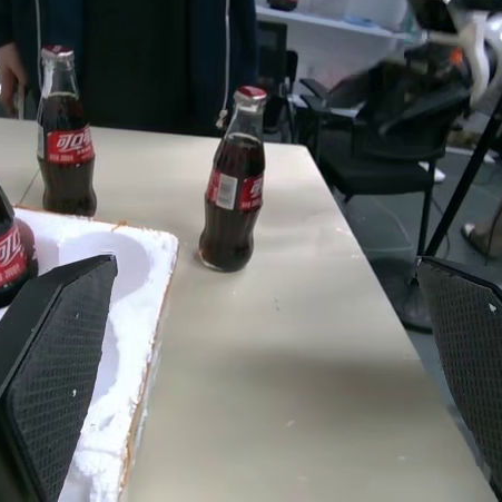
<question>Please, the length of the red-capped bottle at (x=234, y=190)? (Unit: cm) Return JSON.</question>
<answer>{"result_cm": 17.6}</answer>
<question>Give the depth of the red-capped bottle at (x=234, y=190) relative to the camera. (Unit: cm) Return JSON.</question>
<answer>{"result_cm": 39.9}</answer>
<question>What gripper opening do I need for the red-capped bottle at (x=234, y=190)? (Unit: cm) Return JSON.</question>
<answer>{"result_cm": 4.7}</answer>
